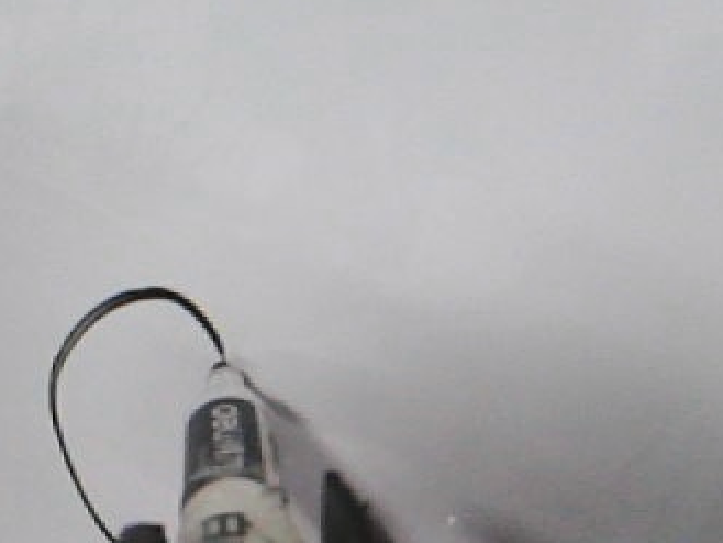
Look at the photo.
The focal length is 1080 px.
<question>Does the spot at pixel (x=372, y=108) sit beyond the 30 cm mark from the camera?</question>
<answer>no</answer>
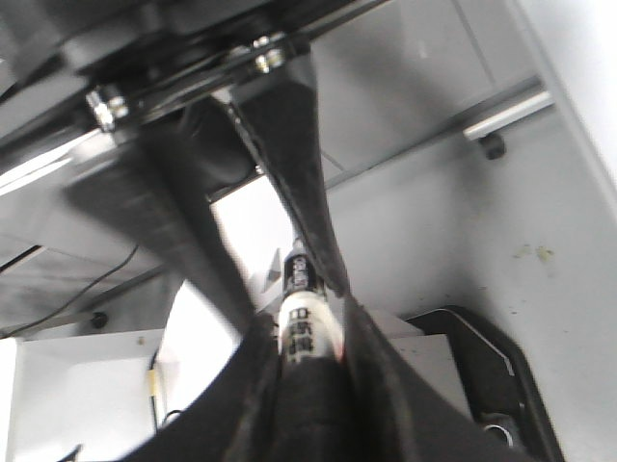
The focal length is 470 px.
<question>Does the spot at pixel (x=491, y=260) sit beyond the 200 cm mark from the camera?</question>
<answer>no</answer>
